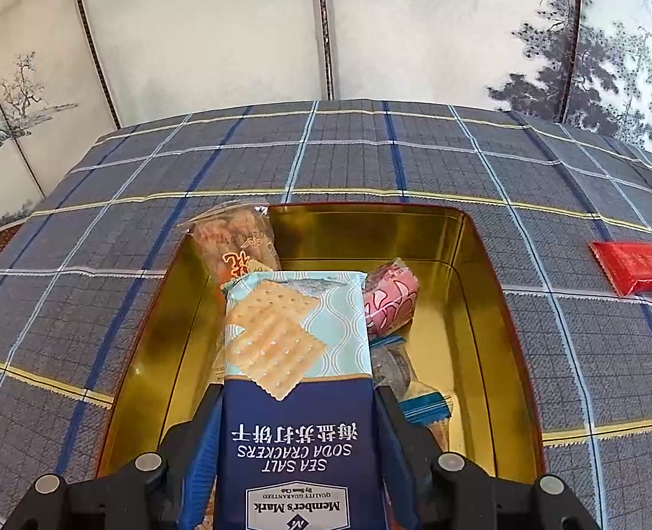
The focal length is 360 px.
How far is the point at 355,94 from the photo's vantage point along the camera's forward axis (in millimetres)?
655

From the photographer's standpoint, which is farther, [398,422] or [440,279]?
[440,279]

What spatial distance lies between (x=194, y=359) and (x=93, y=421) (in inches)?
3.08

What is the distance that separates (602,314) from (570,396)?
0.09m

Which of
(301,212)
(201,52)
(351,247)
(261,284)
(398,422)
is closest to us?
(398,422)

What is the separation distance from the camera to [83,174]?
16.71 inches

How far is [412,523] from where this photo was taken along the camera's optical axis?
0.06 meters

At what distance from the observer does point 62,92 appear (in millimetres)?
640

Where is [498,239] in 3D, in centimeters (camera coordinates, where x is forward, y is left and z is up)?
(26.9, -14.2, 2.4)

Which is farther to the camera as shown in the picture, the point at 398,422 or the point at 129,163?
the point at 129,163

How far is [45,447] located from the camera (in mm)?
150

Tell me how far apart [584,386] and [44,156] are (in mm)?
1267

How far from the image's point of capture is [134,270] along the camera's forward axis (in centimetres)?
26.1

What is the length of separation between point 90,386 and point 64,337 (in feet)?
0.20

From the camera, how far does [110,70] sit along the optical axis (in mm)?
602

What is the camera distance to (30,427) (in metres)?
0.16

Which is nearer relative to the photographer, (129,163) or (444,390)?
(444,390)

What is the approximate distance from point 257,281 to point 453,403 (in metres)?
0.12

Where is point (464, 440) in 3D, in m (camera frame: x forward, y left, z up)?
(0.159, -0.074, -0.089)

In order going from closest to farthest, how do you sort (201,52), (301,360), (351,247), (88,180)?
1. (301,360)
2. (351,247)
3. (88,180)
4. (201,52)

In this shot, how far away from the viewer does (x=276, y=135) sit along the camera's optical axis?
16.86 inches

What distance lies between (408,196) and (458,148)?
0.14 meters

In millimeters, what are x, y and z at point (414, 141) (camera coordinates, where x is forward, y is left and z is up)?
(402, -107, 150)
